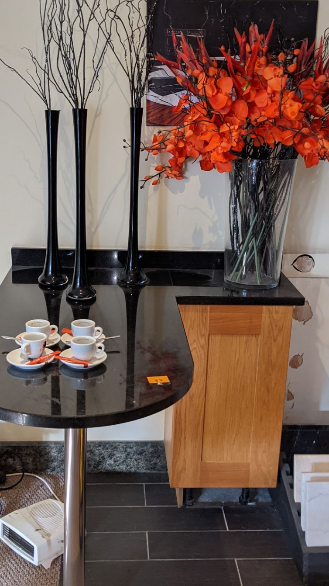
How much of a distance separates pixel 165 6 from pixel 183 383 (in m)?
1.42

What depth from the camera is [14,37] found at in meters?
2.15

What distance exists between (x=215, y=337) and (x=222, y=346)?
0.14 feet

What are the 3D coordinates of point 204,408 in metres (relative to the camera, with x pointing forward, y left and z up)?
(2.17, -0.14, -0.40)

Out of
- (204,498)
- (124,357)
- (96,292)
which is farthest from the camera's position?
(204,498)

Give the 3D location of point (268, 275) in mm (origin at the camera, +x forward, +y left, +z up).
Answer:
(2139, -360, 59)

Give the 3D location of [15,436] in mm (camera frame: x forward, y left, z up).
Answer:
(2530, 608, -587)

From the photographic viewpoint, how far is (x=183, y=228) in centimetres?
238

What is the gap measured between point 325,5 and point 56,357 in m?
1.58

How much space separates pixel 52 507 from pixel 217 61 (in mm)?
1687

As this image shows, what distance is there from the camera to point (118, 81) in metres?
2.22

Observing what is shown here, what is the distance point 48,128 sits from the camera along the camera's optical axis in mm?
2092

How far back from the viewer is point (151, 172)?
7.57 feet

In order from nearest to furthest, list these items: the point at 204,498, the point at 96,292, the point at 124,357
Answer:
the point at 124,357, the point at 96,292, the point at 204,498

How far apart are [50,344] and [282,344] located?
89 centimetres

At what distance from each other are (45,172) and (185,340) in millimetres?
1009

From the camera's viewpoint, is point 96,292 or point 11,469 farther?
point 11,469

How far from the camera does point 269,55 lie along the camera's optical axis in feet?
6.33

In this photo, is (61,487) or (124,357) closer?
(124,357)

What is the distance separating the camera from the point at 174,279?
2.23 meters

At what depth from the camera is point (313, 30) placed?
7.16 ft

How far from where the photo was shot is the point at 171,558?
83.0 inches
